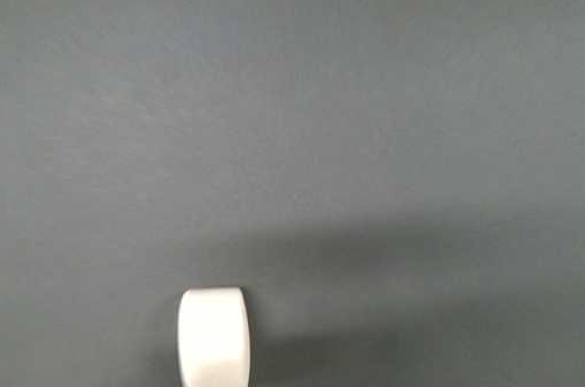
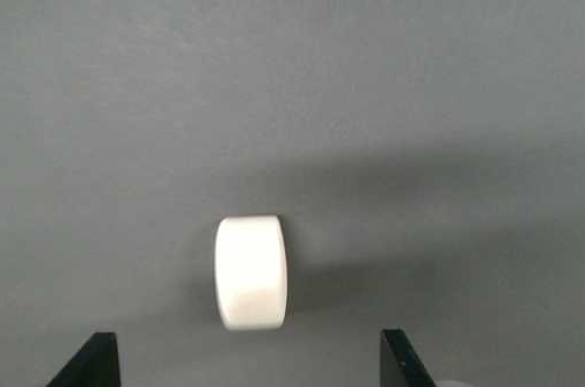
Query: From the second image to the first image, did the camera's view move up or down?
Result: Up
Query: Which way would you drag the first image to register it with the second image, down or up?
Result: Up
